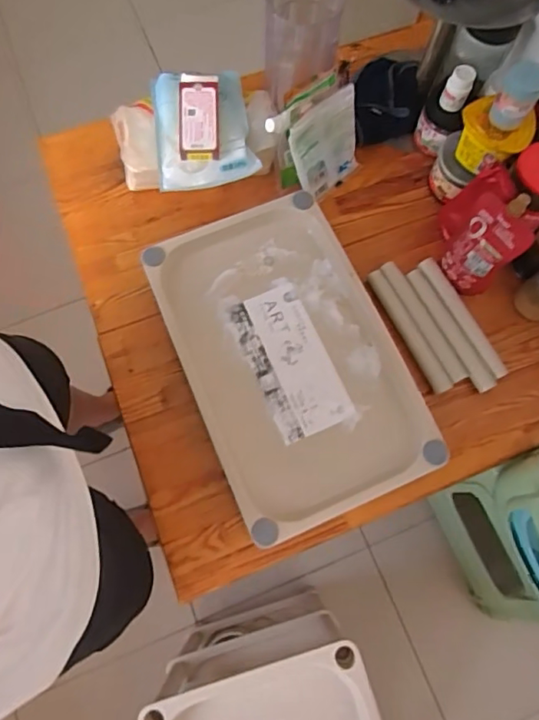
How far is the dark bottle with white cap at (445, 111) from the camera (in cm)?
88.0
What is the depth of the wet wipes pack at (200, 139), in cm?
83.9
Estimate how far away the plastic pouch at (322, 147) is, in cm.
85.9
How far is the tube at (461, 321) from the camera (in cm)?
82.8
